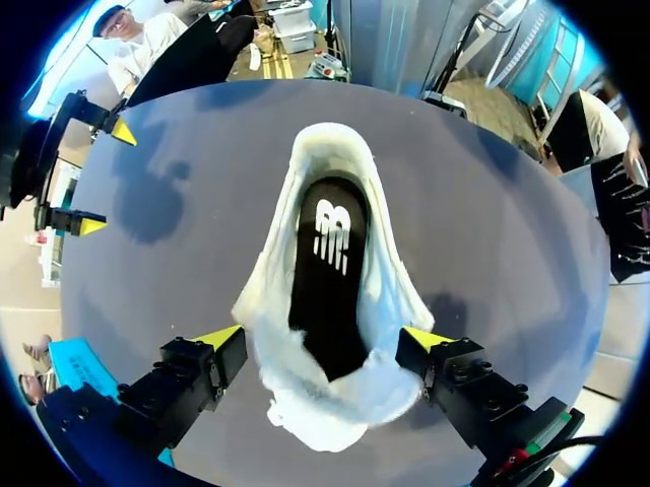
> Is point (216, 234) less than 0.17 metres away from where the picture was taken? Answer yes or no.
No
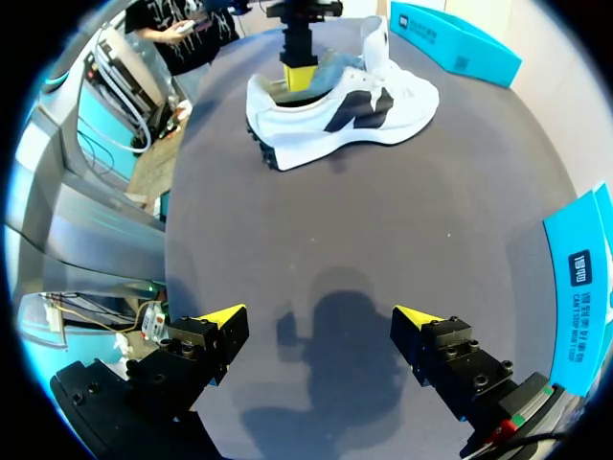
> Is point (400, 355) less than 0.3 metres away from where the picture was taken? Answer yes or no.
Yes
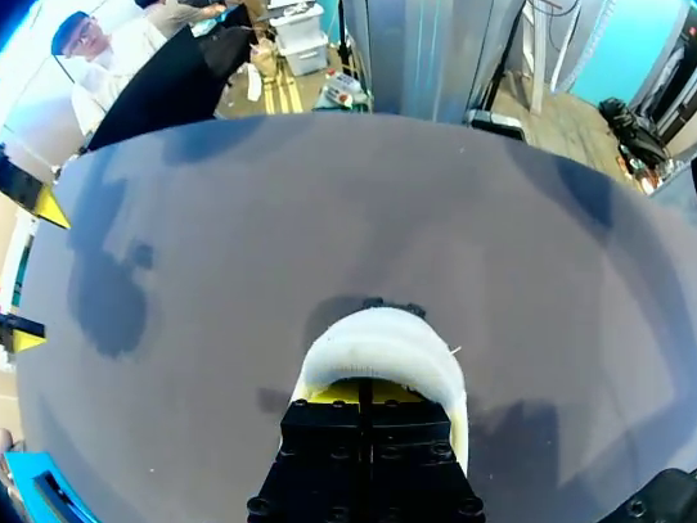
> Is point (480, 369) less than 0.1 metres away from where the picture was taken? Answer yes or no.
No
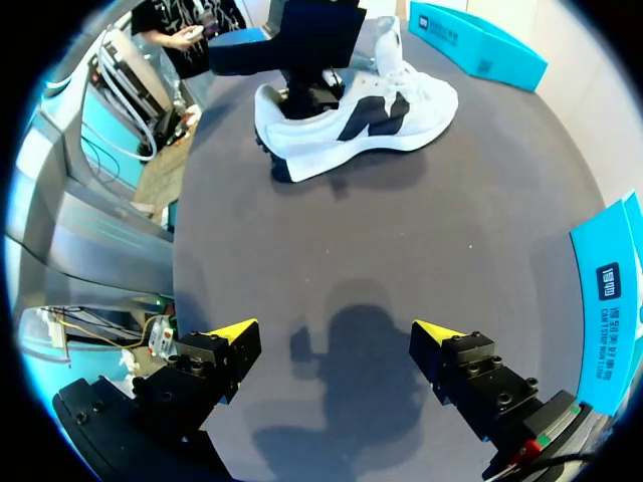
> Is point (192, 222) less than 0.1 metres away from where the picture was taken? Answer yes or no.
No
